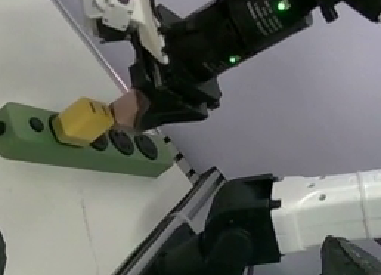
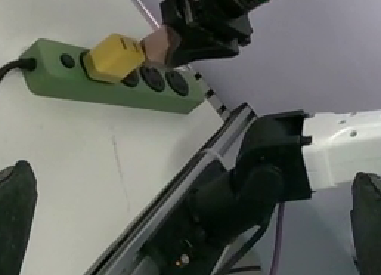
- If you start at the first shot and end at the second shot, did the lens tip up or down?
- Down.
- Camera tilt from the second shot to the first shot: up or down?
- Up.
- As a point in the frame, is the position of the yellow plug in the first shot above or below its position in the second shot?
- Below.
